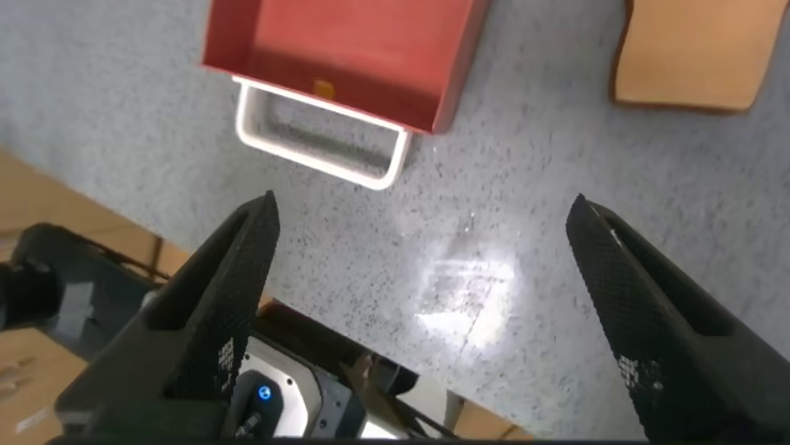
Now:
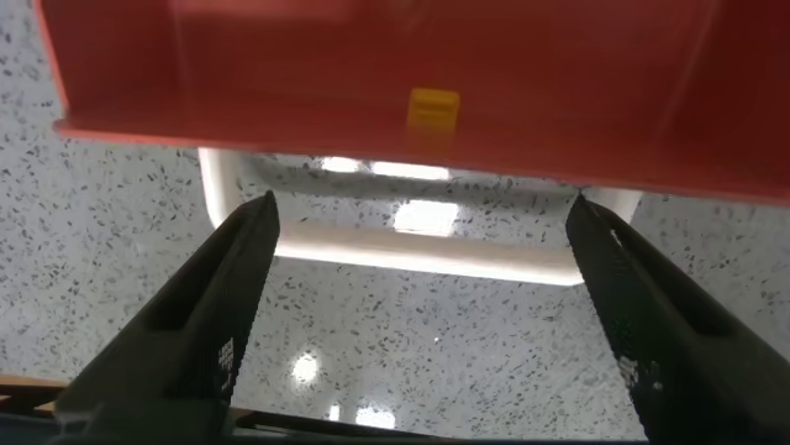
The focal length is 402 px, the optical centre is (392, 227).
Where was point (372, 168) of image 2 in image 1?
[316, 131]
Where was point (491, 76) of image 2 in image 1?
[371, 95]
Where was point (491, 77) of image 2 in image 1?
[371, 95]
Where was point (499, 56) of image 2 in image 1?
[375, 86]
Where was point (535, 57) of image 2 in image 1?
[389, 89]
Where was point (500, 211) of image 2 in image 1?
[372, 166]
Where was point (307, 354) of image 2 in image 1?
hidden
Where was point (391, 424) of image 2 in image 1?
[299, 306]
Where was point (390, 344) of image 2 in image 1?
[308, 240]
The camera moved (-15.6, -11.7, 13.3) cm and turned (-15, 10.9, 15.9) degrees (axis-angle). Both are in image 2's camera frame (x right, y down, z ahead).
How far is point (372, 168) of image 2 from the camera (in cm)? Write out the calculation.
Same point in image 1: (316, 131)
Lens distortion: small
With the camera's turn undone = (316, 131) rotated by (15, -10.9, -15.9) degrees = (177, 41)
Disparity in x = 177 - 372 = -195 px
Pixels from centre = 177 - 392 = -215 px
Depth = (focal length * move right - pixels from centre * move ahead) / disparity = (402 * (-15.6) - (-215) * 13.3) / (-195) = (-6271.2 - (-2859.5)) / (-195) = -3411.7 / (-195) = 17.5 cm
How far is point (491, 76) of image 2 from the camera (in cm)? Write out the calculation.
Same point in image 1: (371, 95)
Lens distortion: small
With the camera's turn undone = (371, 95) rotated by (15, -10.9, -15.9) degrees = (226, -18)
Disparity in x = 226 - 491 = -265 px
Pixels from centre = 226 - 392 = -166 px
Depth = (focal length * move right - pixels from centre * move ahead) / disparity = (402 * (-15.6) - (-166) * 13.3) / (-265) = (-6271.2 - (-2207.8)) / (-265) = -4063.4 / (-265) = 15.3 cm
